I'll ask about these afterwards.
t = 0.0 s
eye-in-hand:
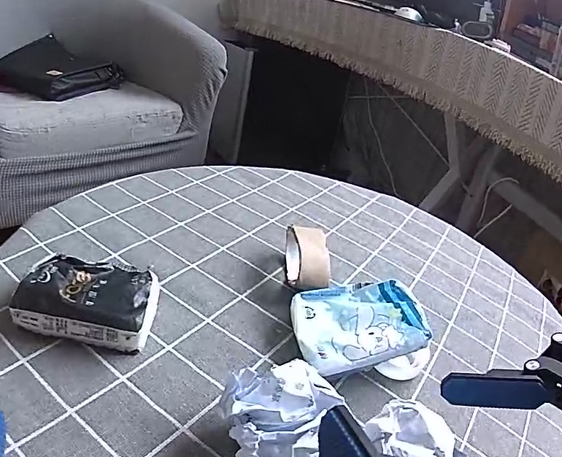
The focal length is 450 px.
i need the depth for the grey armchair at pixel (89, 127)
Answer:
around 94.2 centimeters
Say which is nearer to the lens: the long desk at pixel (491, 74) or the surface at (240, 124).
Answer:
the long desk at pixel (491, 74)
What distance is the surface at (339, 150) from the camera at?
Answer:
around 189.0 centimeters
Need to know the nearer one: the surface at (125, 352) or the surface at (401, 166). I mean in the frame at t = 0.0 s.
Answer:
the surface at (125, 352)
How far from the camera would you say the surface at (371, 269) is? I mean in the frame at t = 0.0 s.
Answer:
around 34.4 centimeters
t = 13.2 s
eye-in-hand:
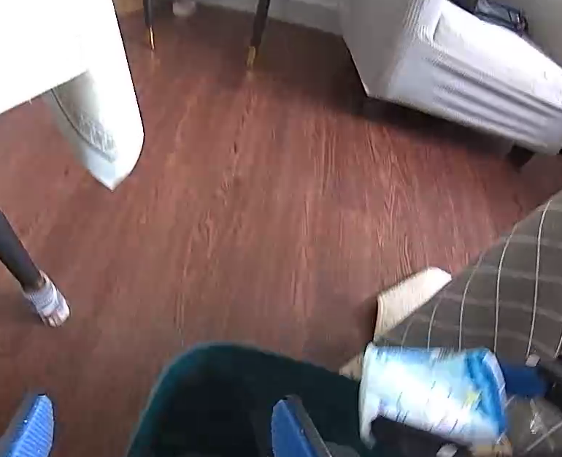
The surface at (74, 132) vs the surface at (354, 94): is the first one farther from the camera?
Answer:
no
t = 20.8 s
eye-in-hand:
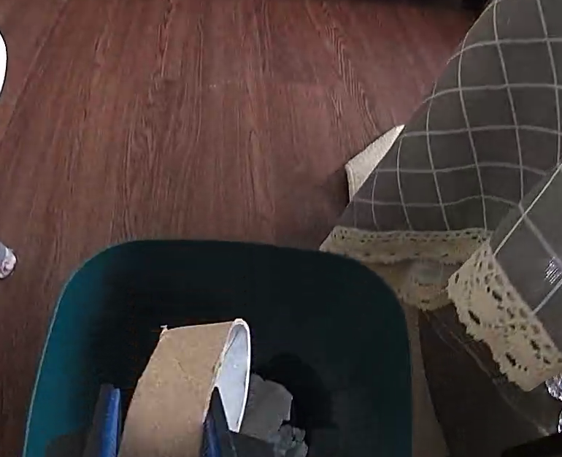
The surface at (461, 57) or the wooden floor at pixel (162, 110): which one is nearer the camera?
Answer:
the surface at (461, 57)
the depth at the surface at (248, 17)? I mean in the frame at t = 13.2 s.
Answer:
around 151.9 centimeters
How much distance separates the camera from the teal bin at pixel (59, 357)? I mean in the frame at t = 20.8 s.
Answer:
around 24.3 centimeters
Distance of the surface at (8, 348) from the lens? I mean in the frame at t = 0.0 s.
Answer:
around 19.3 centimeters
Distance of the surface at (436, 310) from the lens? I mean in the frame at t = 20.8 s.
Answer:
around 45.6 centimeters
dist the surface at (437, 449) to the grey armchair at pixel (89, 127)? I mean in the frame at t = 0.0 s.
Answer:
around 97.8 centimeters
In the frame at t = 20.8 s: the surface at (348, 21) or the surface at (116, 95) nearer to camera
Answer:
the surface at (116, 95)
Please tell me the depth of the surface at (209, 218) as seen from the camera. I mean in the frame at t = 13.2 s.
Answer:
around 80.8 centimeters
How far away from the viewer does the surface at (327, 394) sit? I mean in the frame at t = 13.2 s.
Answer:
around 36.9 centimeters
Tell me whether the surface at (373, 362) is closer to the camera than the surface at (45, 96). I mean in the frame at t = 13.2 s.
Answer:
yes
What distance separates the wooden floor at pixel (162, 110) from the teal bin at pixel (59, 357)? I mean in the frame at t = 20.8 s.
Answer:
around 57.5 centimeters
